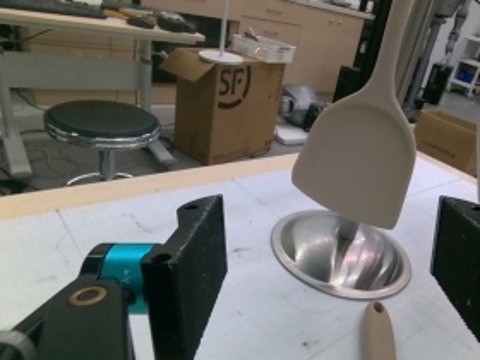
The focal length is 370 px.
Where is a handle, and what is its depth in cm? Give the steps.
Location: (379, 345)
Opposite edges: (363, 358), (395, 355)
Size in pixels = √((395 - 363)² + (358 - 355)²) = 32 px
Physical size ≈ 2.3 cm
Depth = focal length · physical size / size in pixels = 370 · 2.3 / 32 = 26.6 cm
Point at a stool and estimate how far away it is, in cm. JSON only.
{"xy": [107, 126], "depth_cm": 108.0}
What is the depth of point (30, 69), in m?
1.574
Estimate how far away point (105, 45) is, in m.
1.901
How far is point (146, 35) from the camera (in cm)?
135.9
